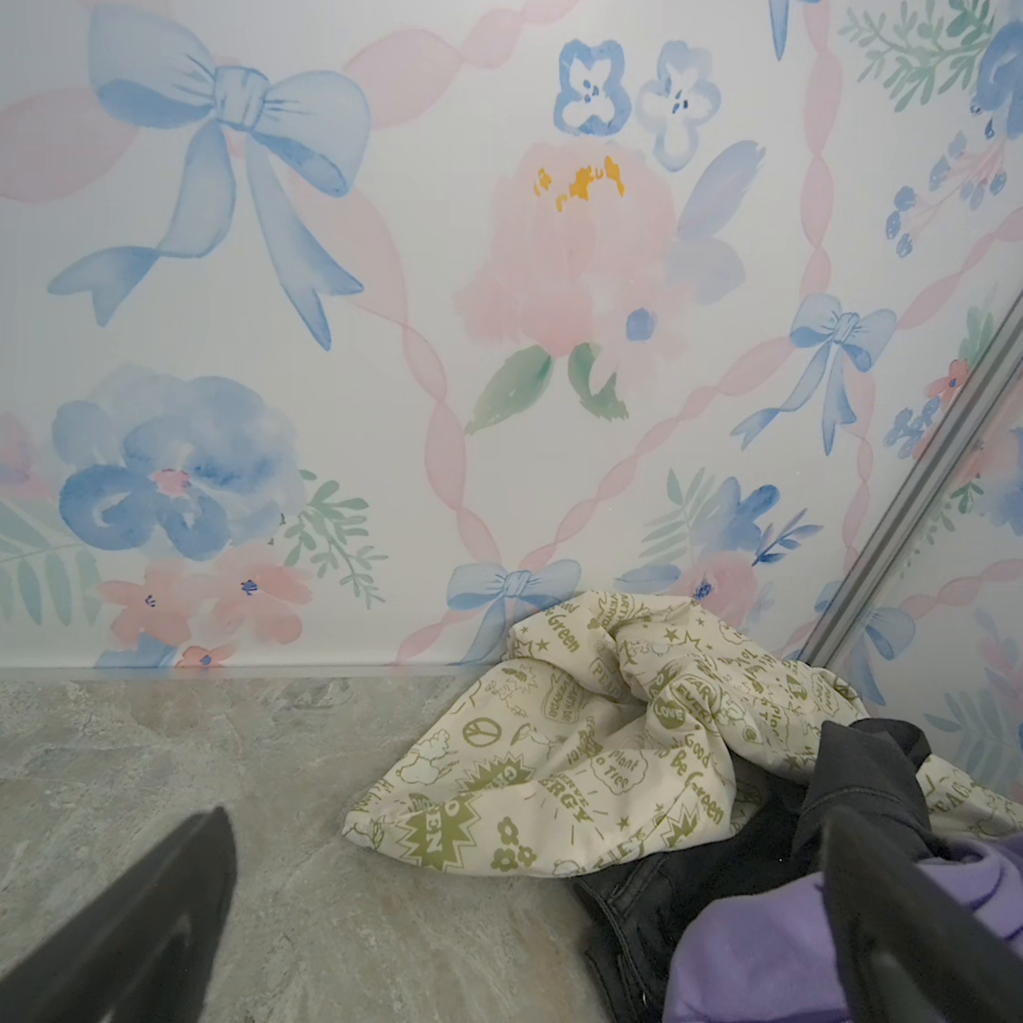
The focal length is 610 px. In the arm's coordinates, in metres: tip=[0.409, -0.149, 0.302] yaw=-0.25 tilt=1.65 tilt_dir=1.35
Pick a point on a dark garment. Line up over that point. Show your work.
Dark garment: pixel (648, 897)
Spot straight below the gripper: below the image
Offset right in the image: about 0.170 m
Offset up in the image: about 0.197 m
Image right, in the arm's axes = (cos(yaw), sin(yaw)) = (cos(-0.25), sin(-0.25)) = (0.969, -0.247)
Image up, in the arm's axes = (-sin(yaw), cos(yaw)) = (0.247, 0.969)
Move = offset right * image right + offset up * image up = 0.170 * (0.969, -0.247) + 0.197 * (0.247, 0.969) = (0.213, 0.149) m
New position = tip + move = (0.409, -0.149) + (0.213, 0.149) = (0.622, 0.000) m
Length of the move = sqrt(0.213^2 + 0.149^2) = 0.260 m
Already lined up (within 0.02 m)? 0.260 >= 0.02, so no
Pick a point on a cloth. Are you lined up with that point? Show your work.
Cloth: pixel (576, 769)
Spot straight below the gripper: below the image
Offset right in the image: about 0.125 m
Offset up in the image: about 0.273 m
Image right, in the arm's axes = (cos(yaw), sin(yaw)) = (cos(-0.25), sin(-0.25)) = (0.969, -0.247)
Image up, in the arm's axes = (-sin(yaw), cos(yaw)) = (0.247, 0.969)
Move = offset right * image right + offset up * image up = 0.125 * (0.969, -0.247) + 0.273 * (0.247, 0.969) = (0.189, 0.234) m
New position = tip + move = (0.409, -0.149) + (0.189, 0.234) = (0.598, 0.085) m
Length of the move = sqrt(0.189^2 + 0.234^2) = 0.301 m
Lined up (within 0.02 m)? 0.301 >= 0.02, so no
